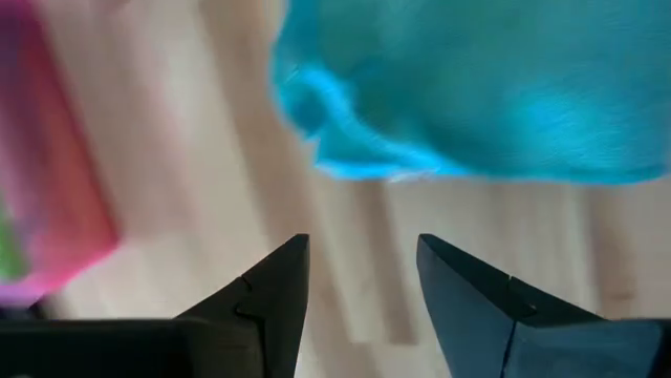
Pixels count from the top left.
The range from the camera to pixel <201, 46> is 0.201 m.
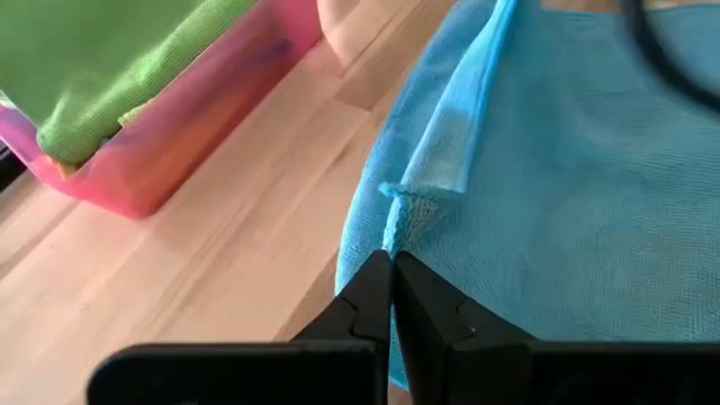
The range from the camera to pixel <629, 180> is 0.186 m.
